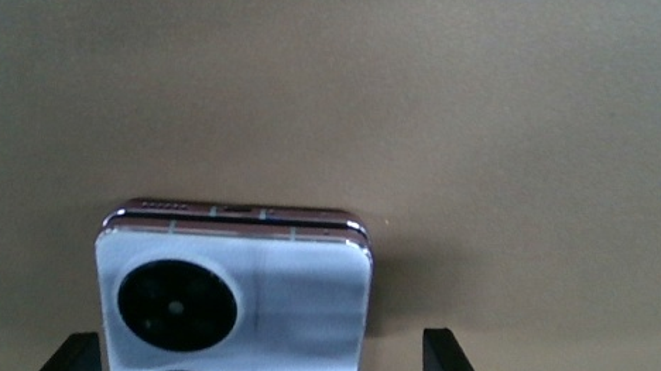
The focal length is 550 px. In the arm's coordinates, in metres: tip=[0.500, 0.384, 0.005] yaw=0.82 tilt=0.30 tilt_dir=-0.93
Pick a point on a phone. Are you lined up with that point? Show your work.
Phone: pixel (233, 303)
Spot straight below the gripper: (262, 339)
Offset right in the picture ≈ -0.005 m
Offset up in the picture ≈ 0.026 m
Picture right, in the arm's axes = (cos(yaw), sin(yaw)) = (cos(0.82), sin(0.82)) = (0.682, 0.731)
Picture up, in the arm's axes = (-sin(yaw), cos(yaw)) = (-0.731, 0.682)
Move = offset right × picture right + offset up × picture up = -0.005 × (0.682, 0.731) + 0.026 × (-0.731, 0.682) = (-0.022, 0.014) m
Target = tip + move = (0.500, 0.384) + (-0.022, 0.014) = (0.478, 0.398) m
Distance to move = √((-0.022)² + 0.014²) = 0.026 m
Lined up (within 0.02 m)? 0.026 ≥ 0.02, so no
